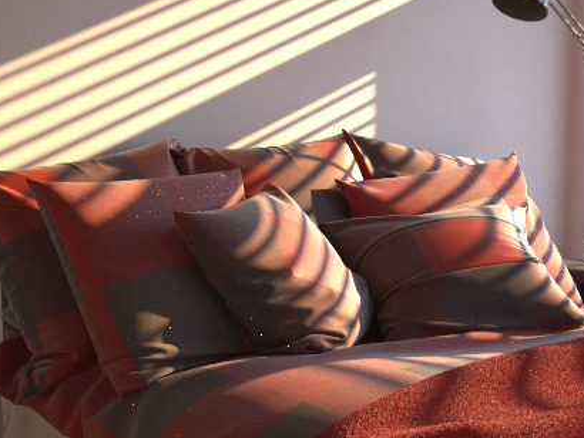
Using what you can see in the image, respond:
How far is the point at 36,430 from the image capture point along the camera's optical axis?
364 centimetres

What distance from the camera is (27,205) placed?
3.45m

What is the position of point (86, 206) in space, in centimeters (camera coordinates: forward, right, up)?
(328, -53, 3)

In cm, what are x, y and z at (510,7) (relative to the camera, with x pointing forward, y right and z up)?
(427, 74, 72)

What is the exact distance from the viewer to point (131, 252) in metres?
3.26

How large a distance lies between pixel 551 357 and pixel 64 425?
1267 mm

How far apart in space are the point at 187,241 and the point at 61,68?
83 cm

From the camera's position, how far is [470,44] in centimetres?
479

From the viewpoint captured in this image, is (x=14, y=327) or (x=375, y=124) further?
(x=375, y=124)

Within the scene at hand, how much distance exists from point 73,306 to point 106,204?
0.30 m

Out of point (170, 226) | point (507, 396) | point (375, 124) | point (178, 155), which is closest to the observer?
point (507, 396)

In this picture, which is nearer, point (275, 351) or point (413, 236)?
point (275, 351)

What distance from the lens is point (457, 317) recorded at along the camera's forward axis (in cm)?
345

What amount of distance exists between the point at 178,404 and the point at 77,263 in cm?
48

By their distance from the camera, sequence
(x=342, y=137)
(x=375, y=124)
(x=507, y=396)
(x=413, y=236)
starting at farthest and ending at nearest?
(x=375, y=124) → (x=342, y=137) → (x=413, y=236) → (x=507, y=396)

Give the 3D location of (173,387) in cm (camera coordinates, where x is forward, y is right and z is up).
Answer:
(310, -29, -41)

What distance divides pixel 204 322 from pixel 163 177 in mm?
624

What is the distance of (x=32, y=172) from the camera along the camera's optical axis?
356 cm

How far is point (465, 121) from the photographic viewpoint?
4.82 metres

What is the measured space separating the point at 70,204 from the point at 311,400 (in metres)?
0.87

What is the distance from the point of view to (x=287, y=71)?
4303mm

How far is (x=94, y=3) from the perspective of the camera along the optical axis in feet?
12.7

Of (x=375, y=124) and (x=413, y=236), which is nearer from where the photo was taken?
(x=413, y=236)
